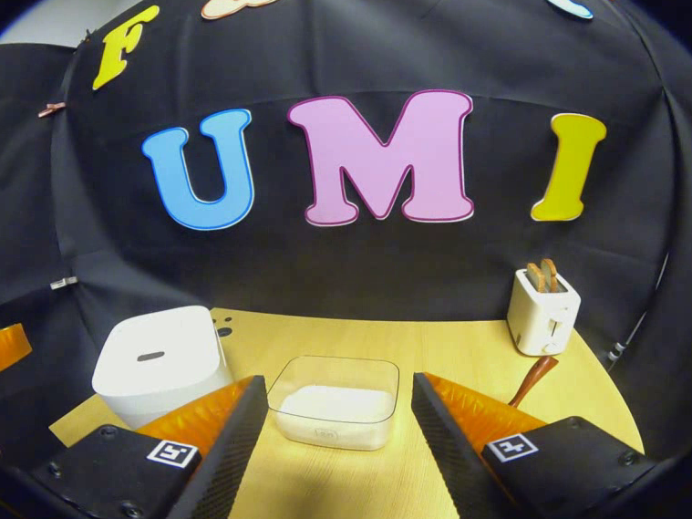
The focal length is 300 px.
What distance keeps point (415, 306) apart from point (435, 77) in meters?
0.62

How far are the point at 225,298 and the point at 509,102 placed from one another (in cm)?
95.9

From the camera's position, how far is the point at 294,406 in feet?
1.54

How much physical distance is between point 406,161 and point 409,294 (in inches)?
14.55

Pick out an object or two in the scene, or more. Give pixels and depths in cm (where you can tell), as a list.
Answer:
- handle (532,379): 32.4 cm
- clear rice container (337,402)
- bench (326,503)

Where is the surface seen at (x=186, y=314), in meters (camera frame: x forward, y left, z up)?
(0.513, 0.316, -0.126)

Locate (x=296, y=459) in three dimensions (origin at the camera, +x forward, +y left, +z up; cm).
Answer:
(36.8, 7.4, -37.1)

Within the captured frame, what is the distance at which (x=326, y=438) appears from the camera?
1.219 ft

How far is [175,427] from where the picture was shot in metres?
0.08

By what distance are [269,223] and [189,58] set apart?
0.51m

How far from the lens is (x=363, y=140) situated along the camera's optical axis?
52.5 cm

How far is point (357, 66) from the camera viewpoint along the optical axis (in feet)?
1.50

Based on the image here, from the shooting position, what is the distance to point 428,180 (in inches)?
21.80

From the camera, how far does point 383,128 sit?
0.51 metres

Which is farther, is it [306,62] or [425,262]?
[425,262]

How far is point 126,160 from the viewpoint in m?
0.56

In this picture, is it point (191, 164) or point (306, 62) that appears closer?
point (306, 62)
